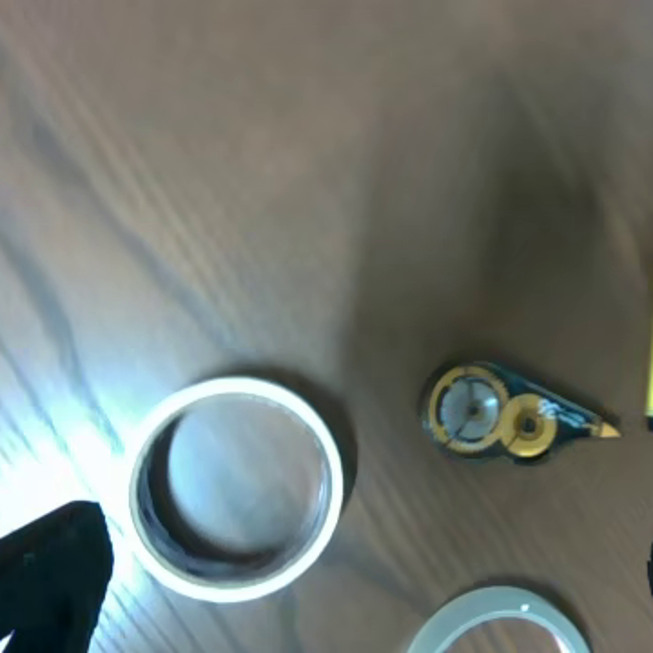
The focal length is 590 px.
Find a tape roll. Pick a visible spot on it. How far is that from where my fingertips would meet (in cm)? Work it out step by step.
Where the fingertips would meet: pixel (369, 535), depth ≈ 9.5 cm
Tape roll: pixel (216, 579), depth ≈ 24.9 cm
Ahead = object depth - fingertip depth = 24.9 - 9.5 = 15.4 cm
Right of the fingertips ≈ -6.6 cm
Down from the fingertips ≈ 7.3 cm
Total distance = √(ahead² + right² + down²) = √(15.4² + (-6.6)² + 7.3²) = 18.3 cm
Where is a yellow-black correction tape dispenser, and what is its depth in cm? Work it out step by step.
Pixel: (494, 416)
Opposite edges: (421, 405), (604, 422)
Size in pixels = √((604 - 421)² + (422 - 405)²) = 184 px
Physical size ≈ 9.1 cm
Distance = focal length × physical size / size in pixels = 590 × 9.1 / 184 = 29.2 cm
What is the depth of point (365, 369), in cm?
27.6
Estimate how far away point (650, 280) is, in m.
0.302
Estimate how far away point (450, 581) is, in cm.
27.9
